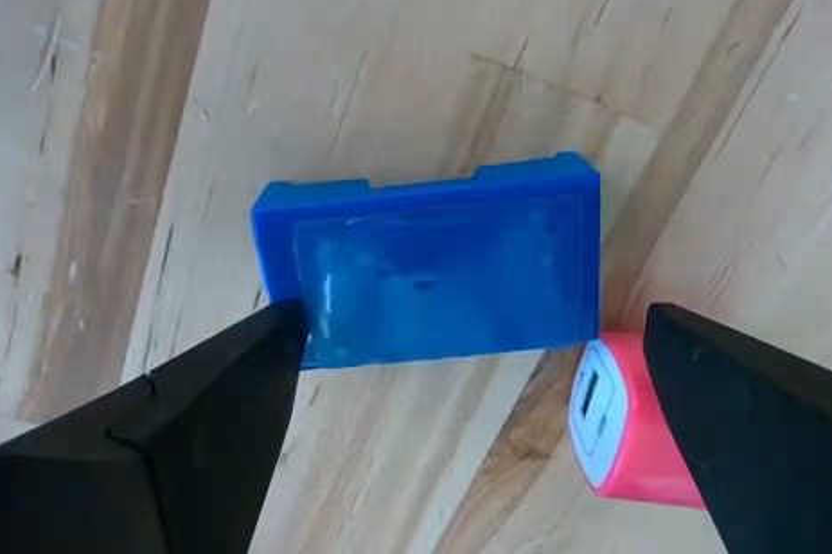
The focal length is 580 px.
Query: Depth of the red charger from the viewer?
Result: 10.9 cm
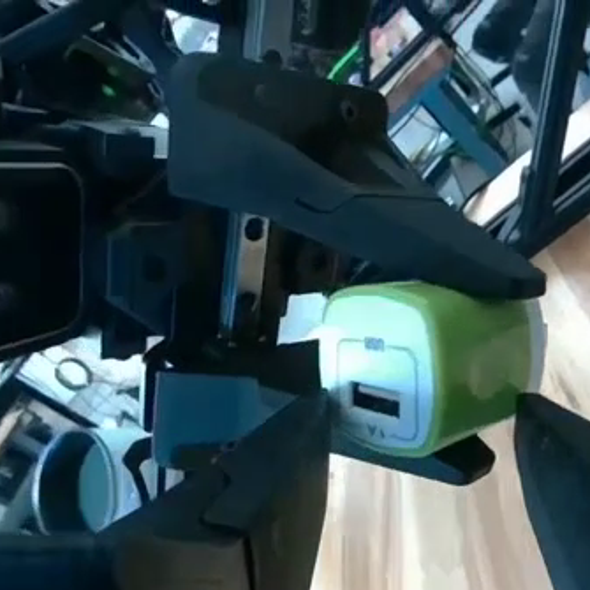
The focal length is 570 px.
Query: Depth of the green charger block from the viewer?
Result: 9.1 cm
